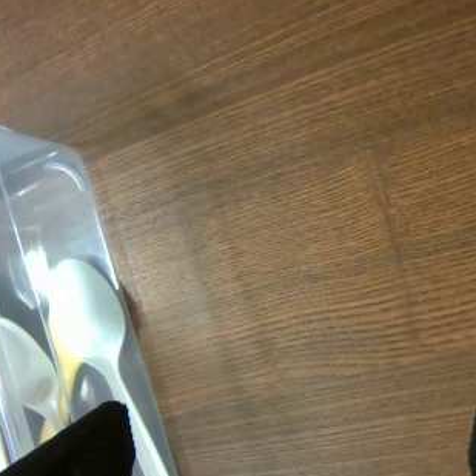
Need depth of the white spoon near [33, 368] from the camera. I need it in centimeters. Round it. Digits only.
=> 29
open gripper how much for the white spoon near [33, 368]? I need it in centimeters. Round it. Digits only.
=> 2
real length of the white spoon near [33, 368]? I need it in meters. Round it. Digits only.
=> 0.06
